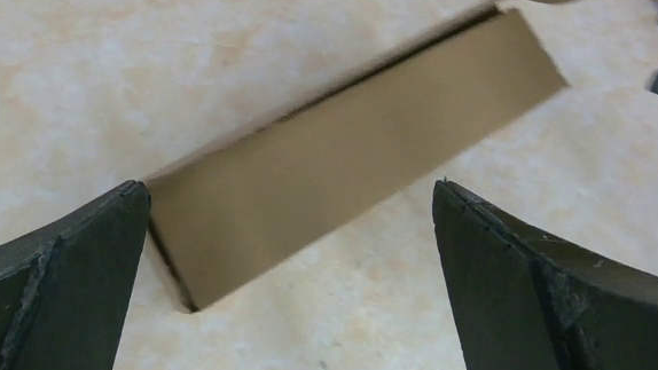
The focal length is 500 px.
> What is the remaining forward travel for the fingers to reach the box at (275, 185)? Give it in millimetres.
roughly 52 millimetres
